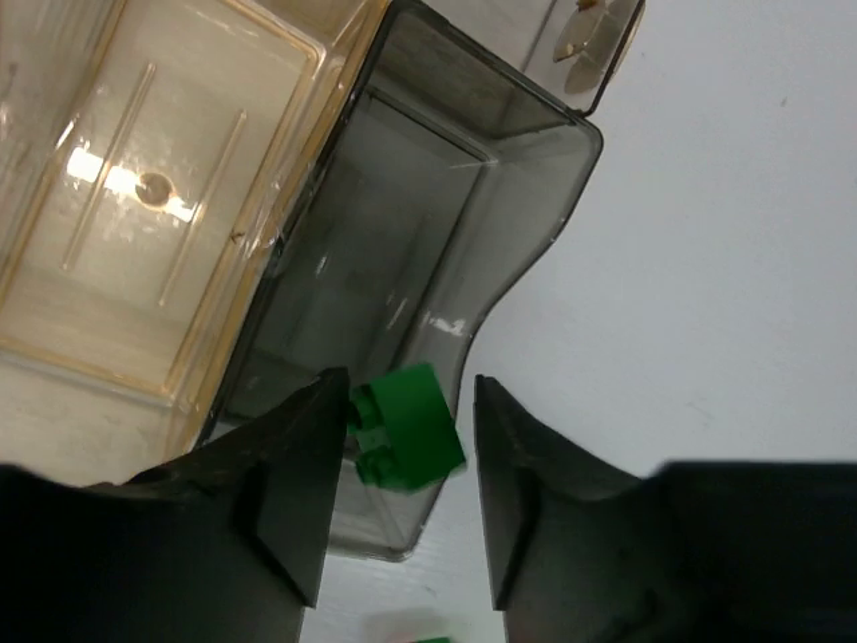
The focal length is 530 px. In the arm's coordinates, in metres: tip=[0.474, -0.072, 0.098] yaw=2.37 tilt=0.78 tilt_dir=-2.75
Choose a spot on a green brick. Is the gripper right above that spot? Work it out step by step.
Green brick: at (409, 426)
Going straight down, the gripper lands at: (407, 385)
Error right in the picture ≈ -0.003 m
Error up in the picture ≈ -0.008 m
Picture right, in the arm's axes = (cos(yaw), sin(yaw)) = (cos(2.37), sin(2.37)) = (-0.717, 0.697)
Picture up, in the arm's axes = (-sin(yaw), cos(yaw)) = (-0.697, -0.717)
Move = error right × picture right + error up × picture up = -0.003 × (-0.717, 0.697) + (-0.008) × (-0.697, -0.717) = (0.008, 0.004) m
Target = tip + move = (0.474, -0.072) + (0.008, 0.004) = (0.482, -0.068) m
Distance to move = √(0.008² + 0.004²) = 0.009 m
Lined up (within 0.02 m)? 0.009 < 0.02, so yes
